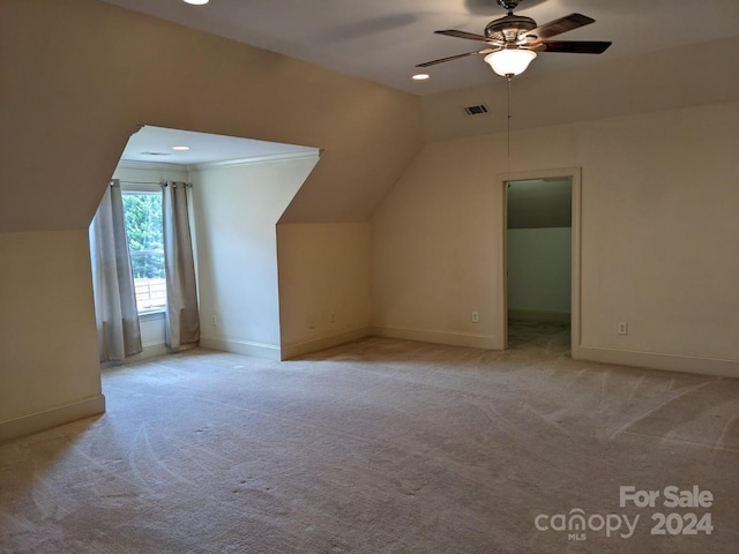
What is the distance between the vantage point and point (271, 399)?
14.6 ft

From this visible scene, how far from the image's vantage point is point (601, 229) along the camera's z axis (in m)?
5.24

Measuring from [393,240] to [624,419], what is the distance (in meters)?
3.62

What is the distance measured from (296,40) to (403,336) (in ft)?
13.4

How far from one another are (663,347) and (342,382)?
10.1 ft

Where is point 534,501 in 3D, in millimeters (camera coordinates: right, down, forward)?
(873, 1192, 2770)

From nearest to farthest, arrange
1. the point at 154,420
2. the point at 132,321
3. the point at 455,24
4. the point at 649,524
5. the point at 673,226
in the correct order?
the point at 649,524 → the point at 455,24 → the point at 154,420 → the point at 673,226 → the point at 132,321

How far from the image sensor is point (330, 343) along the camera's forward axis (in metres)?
6.36

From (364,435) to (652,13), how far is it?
3.31 meters

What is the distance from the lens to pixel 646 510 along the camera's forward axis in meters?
2.67

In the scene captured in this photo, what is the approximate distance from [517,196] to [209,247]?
13.9 ft

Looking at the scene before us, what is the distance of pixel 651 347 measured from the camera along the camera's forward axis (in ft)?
16.6

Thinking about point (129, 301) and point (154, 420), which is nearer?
point (154, 420)

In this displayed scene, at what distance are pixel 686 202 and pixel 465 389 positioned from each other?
267 centimetres

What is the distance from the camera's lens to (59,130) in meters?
3.36

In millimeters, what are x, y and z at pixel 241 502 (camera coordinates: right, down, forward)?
(-692, 1225, 2832)

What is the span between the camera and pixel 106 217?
5.48 m

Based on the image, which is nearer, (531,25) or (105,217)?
(531,25)

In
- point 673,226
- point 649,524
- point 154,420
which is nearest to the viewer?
point 649,524

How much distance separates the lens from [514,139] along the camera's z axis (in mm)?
5656

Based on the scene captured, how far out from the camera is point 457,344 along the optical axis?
626 cm

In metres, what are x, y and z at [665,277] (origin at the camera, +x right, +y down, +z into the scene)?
(2.81, 0.01, 4.95)

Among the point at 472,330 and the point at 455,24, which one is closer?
the point at 455,24
